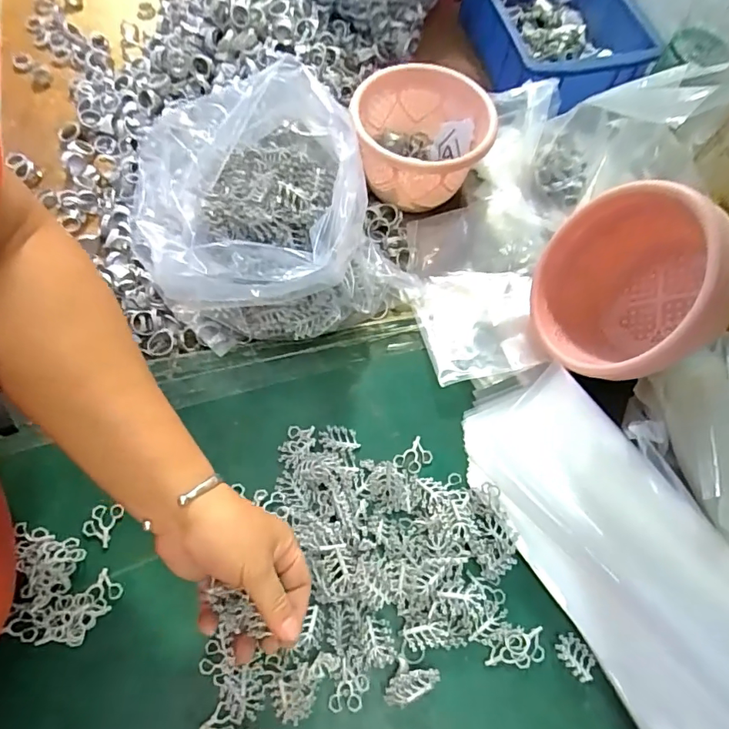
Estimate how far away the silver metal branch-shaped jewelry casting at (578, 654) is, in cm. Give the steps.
Opposite edges: (557, 636), (593, 677)
Actual size ≈ 4.3 cm
Size in pixels = √((593 - 557)² + (677 - 636)²) = 55 px
Focal length ≈ 490 px
Distance from the camera = focal length × actual size / size in pixels = 490 × 4.3 / 55 = 38.3 cm
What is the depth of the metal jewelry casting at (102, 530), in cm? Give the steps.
Opposite edges: (121, 507), (101, 547)
Actual size ≈ 3.8 cm
Size in pixels = √((121 - 101)² + (547 - 507)²) = 45 px
Distance from the camera = focal length × actual size / size in pixels = 490 × 3.8 / 45 = 41.4 cm
